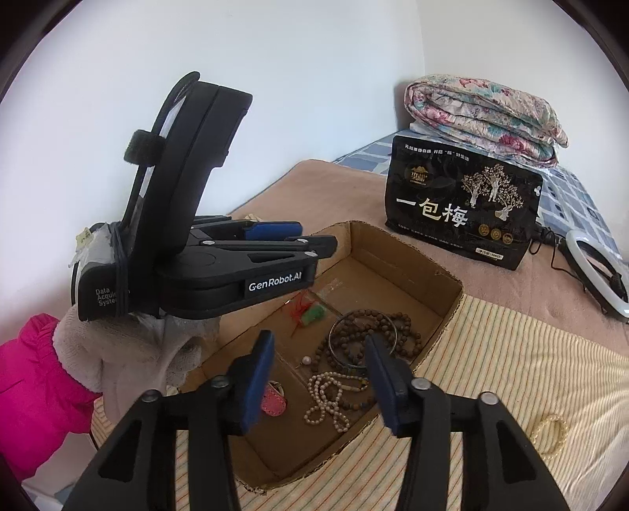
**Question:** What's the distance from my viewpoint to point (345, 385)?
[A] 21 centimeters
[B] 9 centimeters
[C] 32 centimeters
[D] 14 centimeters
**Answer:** A

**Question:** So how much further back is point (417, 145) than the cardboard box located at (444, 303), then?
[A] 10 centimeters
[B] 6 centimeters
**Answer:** B

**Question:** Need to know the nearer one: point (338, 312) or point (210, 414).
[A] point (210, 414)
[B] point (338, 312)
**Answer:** A

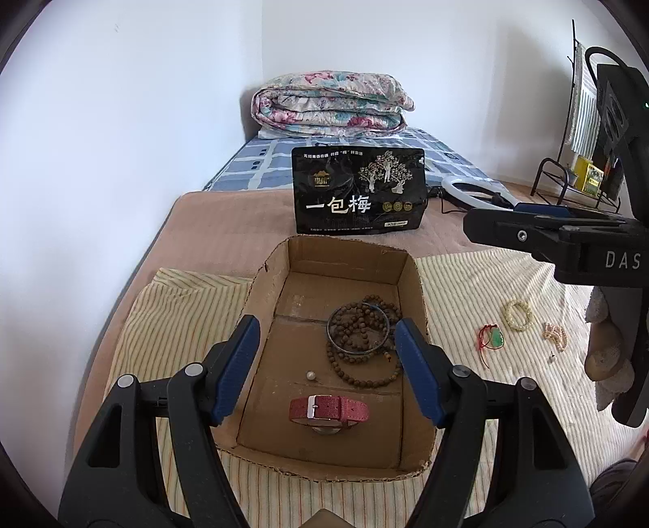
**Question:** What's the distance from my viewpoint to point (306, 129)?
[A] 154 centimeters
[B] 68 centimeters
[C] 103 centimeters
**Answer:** C

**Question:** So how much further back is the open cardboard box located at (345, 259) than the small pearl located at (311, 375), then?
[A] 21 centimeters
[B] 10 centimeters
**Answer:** B

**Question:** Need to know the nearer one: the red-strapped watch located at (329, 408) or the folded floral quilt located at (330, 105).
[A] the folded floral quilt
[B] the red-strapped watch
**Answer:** B

